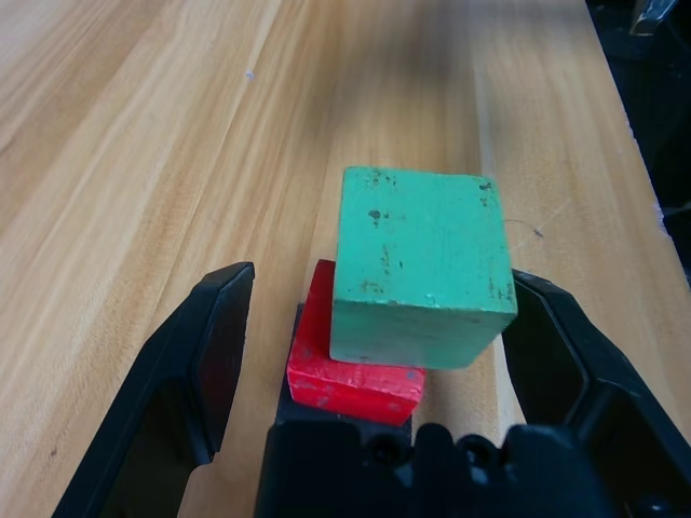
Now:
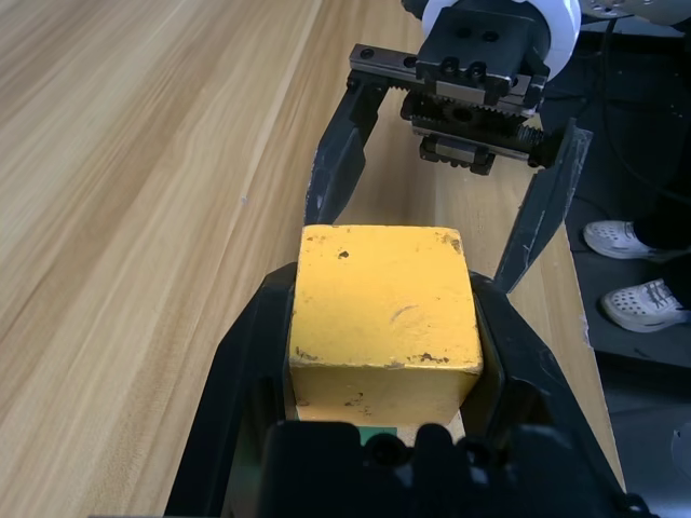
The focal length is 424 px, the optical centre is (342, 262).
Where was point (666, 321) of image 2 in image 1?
hidden
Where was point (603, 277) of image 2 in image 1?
hidden
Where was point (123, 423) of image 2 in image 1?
[109, 311]
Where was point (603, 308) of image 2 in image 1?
hidden
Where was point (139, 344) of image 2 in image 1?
[127, 224]
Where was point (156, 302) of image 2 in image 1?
[146, 180]
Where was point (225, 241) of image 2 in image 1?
[229, 117]
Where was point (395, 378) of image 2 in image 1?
moved
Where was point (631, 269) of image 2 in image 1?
hidden
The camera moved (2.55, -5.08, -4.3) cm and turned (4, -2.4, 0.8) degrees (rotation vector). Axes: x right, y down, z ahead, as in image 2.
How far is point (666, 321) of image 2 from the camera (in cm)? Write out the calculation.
Same point in image 1: hidden, so can't triangulate
Estimated depth ≈ 96.3 cm
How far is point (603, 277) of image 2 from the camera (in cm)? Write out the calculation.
Same point in image 1: hidden, so can't triangulate
Estimated depth ≈ 110.6 cm
